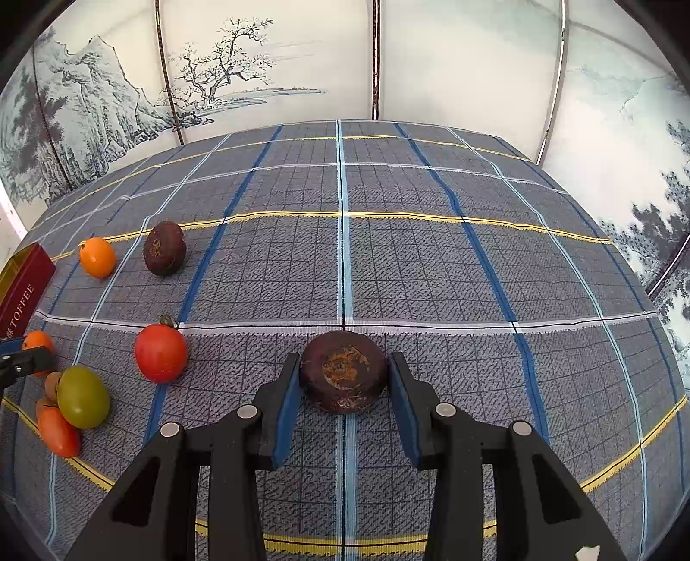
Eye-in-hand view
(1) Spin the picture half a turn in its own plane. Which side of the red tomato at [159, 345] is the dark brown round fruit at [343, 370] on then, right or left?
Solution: left
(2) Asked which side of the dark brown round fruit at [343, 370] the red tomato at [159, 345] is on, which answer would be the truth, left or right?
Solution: left
